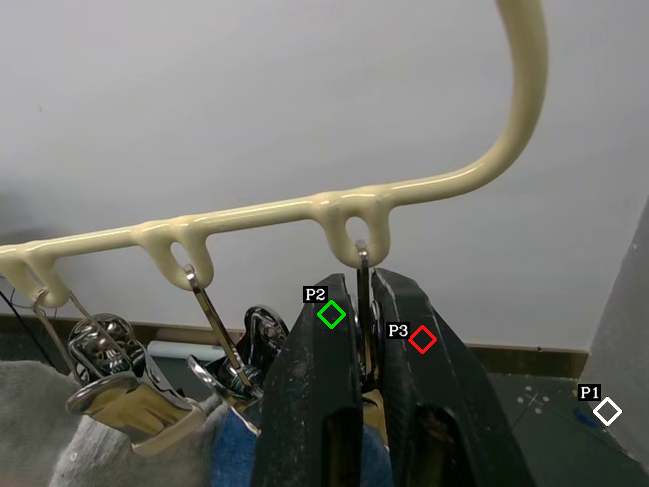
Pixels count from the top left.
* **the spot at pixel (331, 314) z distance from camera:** 77 millimetres
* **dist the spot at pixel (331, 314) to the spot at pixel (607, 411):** 1053 millimetres
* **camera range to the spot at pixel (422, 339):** 70 millimetres
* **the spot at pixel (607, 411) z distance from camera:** 853 millimetres
